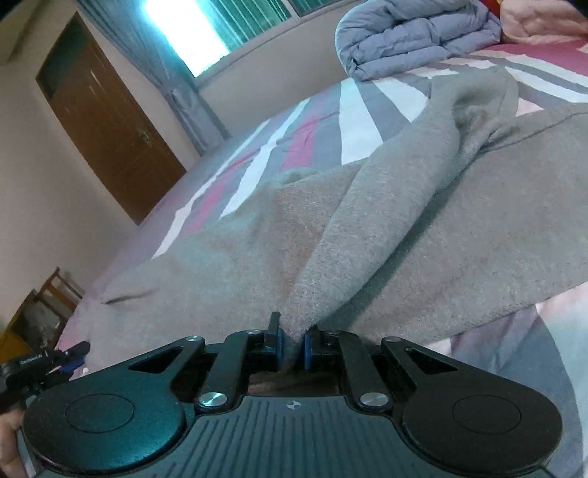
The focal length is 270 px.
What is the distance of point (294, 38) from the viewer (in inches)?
49.19

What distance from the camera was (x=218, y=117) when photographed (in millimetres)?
1605

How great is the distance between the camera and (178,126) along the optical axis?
1646 millimetres

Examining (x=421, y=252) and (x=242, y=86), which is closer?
(x=421, y=252)

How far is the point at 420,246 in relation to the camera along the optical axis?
0.147m

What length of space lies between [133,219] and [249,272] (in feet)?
8.211

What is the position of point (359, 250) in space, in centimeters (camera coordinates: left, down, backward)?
(-2.8, -0.1, -12.1)

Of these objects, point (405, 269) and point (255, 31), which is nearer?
point (405, 269)

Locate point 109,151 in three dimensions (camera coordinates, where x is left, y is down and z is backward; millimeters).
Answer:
(1529, -820, -1739)

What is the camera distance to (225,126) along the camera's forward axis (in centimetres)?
164.5

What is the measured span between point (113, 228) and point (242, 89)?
1.613 metres

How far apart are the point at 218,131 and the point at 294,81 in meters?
0.583

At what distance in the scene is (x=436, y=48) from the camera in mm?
541

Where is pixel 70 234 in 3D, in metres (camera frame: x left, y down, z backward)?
(1.804, -0.142, -1.620)

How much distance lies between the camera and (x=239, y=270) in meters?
0.201

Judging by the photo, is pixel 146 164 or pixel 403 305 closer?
pixel 403 305

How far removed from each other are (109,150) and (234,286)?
2306 millimetres

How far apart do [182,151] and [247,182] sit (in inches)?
63.62

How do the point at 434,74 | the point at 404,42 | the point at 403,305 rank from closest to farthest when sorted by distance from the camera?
the point at 403,305, the point at 434,74, the point at 404,42

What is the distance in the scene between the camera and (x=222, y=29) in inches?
50.26

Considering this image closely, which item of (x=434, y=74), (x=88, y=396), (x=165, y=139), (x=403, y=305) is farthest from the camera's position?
(x=165, y=139)

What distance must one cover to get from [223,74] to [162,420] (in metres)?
1.850

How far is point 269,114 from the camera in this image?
61.89 inches
